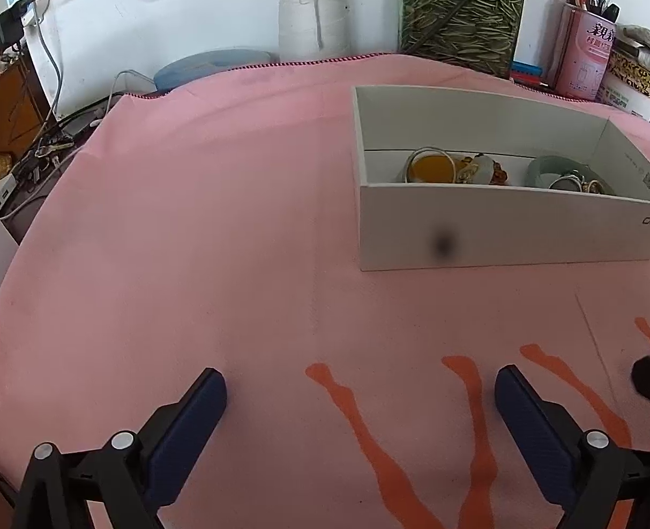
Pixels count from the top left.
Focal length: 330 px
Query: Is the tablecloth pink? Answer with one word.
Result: Yes
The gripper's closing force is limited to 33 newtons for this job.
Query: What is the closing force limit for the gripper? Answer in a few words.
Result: 33 newtons
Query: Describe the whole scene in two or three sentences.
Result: A white open box holding a few small trinkets sits on a pink cloth marked with orange-red streaks. Two dark gripper fingers reach in from the bottom of the view. Behind the cloth are a pink can of pens, a woven-looking green panel and, on the left, a tangle of cables.
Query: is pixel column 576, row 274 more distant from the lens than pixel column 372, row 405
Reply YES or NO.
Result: YES
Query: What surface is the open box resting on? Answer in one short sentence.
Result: It is resting on a table covered with a pink cloth that has orange-red streaks on it.
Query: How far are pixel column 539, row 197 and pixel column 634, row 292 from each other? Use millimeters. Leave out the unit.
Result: 94
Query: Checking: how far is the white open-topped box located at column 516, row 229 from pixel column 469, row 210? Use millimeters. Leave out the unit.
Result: 26
